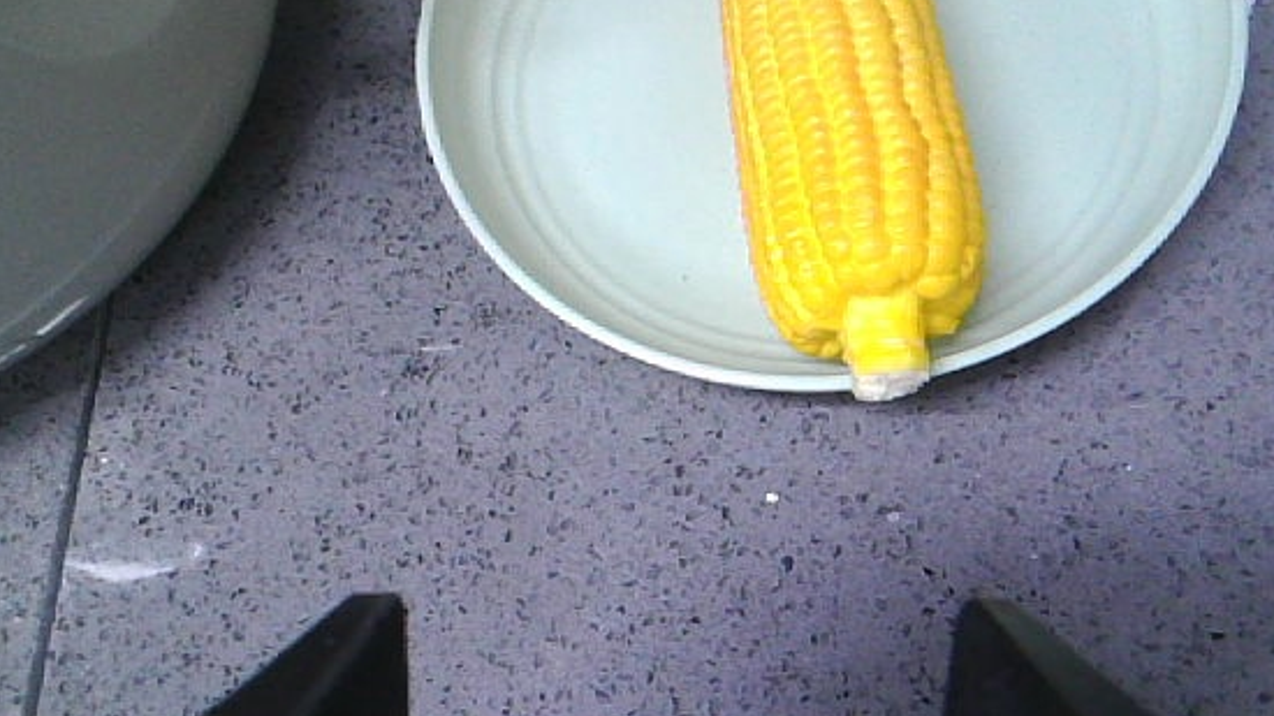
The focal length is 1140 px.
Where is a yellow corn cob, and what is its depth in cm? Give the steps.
Location: (862, 212)
Opposite edges: (738, 145), (959, 117)
Span in pixels = √((959 − 738)² + (145 − 117)²) = 223 px
Actual span ≈ 4.7 cm
Depth = focal length × actual span / span in pixels = 1140 × 4.7 / 223 = 24.0 cm
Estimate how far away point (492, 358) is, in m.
0.28
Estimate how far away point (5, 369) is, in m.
0.29
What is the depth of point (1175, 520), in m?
0.25
